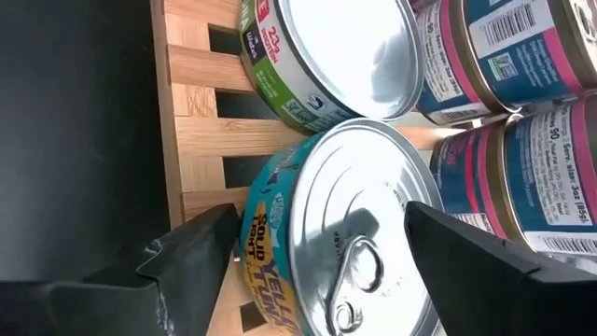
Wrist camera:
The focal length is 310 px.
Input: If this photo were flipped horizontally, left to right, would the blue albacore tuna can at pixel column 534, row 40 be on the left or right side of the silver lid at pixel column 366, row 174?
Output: left
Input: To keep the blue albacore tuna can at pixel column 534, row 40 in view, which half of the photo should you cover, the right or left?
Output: left
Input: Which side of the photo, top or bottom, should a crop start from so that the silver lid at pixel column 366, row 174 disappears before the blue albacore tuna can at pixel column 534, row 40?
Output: bottom
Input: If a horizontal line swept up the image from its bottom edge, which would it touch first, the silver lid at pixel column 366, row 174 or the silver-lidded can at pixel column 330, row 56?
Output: the silver lid
